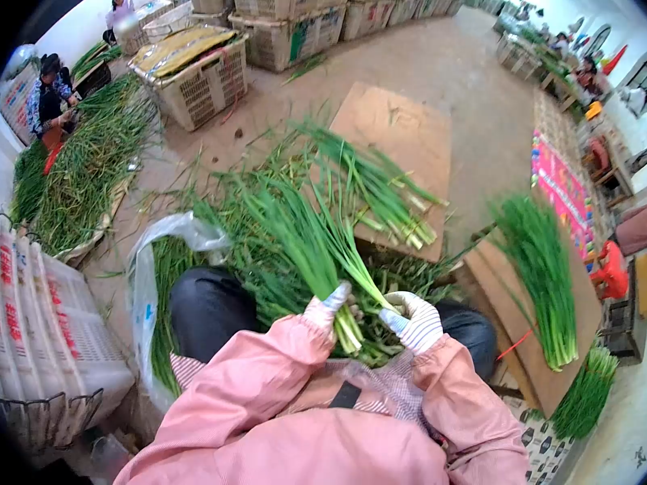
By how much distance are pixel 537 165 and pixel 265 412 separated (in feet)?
6.247

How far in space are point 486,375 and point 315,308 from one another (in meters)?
0.800

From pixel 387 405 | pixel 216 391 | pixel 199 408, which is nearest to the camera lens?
pixel 199 408

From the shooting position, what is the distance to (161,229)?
0.567m

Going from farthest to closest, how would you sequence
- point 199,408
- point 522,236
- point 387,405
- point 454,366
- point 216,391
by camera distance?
1. point 522,236
2. point 387,405
3. point 454,366
4. point 216,391
5. point 199,408

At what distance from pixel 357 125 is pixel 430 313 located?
1.706 feet

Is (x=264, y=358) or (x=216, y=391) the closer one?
(x=216, y=391)

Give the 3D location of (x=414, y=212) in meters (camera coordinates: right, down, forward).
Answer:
(0.202, -0.067, 0.524)

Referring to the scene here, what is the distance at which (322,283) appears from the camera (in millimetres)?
409

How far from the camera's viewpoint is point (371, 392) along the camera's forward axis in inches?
13.85

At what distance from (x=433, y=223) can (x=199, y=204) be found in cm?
82.5

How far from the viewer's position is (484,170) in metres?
1.070

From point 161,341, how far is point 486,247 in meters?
0.951

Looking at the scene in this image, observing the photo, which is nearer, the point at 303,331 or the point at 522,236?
the point at 303,331

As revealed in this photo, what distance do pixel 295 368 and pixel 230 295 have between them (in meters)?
0.165

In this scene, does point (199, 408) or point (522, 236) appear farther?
point (522, 236)

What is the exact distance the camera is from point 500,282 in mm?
455

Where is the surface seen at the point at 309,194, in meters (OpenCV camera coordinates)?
(-0.031, -0.102, 0.530)

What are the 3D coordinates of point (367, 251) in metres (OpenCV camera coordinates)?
(0.105, 0.023, 0.593)

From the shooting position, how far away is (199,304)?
0.363 metres

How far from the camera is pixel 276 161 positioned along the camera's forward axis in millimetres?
979

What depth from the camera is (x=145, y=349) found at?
0.507 metres

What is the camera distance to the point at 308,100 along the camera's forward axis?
3.640 ft
